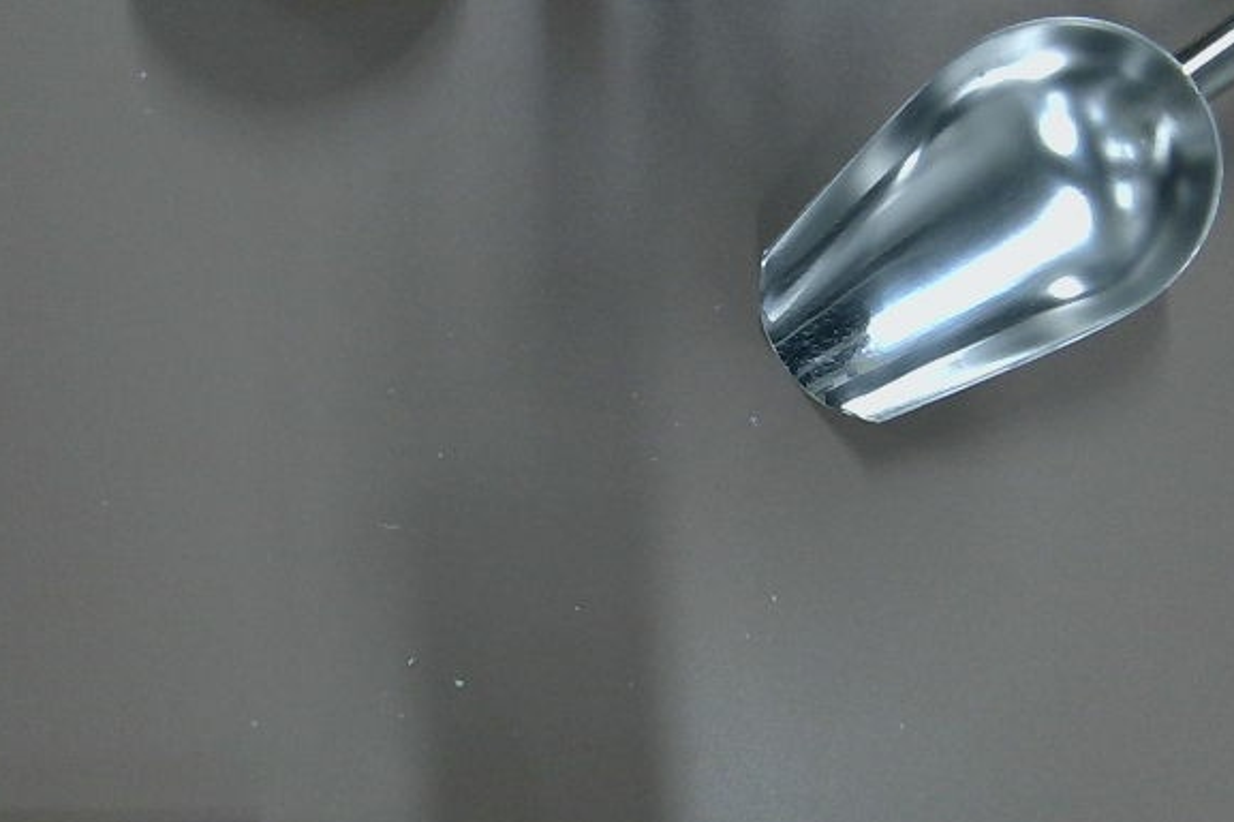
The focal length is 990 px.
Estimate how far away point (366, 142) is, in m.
0.38
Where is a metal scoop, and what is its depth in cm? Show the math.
Pixel: (993, 217)
Endpoints: (986, 38), (1117, 320)
Span in the image = sqrt((1117 - 986)^2 + (320 - 38)^2) = 311 px
Actual span: about 10.0 cm
Depth = focal length * actual span / span in the image = 990 * 10.0 / 311 = 31.8 cm
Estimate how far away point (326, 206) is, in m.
0.38
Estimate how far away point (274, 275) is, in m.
0.38
